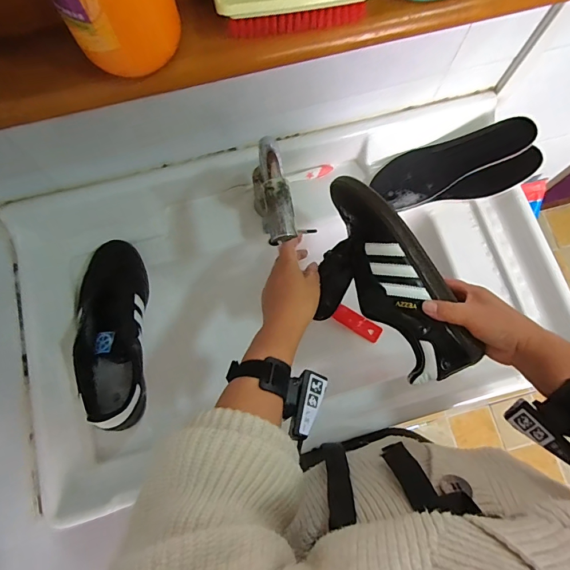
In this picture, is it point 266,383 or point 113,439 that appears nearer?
point 266,383

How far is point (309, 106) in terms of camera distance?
0.611 meters

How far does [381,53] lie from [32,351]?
68.3 centimetres

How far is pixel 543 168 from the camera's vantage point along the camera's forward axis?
3.709 ft

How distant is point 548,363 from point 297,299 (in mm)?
272

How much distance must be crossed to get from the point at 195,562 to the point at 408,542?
13.1 centimetres

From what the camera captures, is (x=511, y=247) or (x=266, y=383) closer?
(x=266, y=383)

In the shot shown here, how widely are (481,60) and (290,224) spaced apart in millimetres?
445

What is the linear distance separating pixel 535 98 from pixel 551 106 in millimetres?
48

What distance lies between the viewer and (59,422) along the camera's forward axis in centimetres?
57.4

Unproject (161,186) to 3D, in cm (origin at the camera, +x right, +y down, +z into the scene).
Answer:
(-20.8, -16.5, 65.2)

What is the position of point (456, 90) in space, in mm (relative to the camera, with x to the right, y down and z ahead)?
(283, -321, 642)

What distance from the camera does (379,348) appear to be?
79.4cm

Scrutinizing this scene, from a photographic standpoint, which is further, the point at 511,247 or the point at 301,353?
the point at 301,353

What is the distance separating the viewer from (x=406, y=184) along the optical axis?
26.99 inches

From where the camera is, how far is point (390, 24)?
0.356 meters

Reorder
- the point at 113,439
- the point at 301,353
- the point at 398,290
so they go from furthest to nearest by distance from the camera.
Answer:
the point at 301,353 → the point at 113,439 → the point at 398,290

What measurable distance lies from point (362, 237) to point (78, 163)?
431mm

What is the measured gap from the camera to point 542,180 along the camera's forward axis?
1.145 m

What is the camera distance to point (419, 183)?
68.1 centimetres

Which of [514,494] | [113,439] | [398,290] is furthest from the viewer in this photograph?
[113,439]

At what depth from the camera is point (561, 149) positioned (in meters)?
1.072

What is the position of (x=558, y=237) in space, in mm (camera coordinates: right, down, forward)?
(1133, -198, 1608)
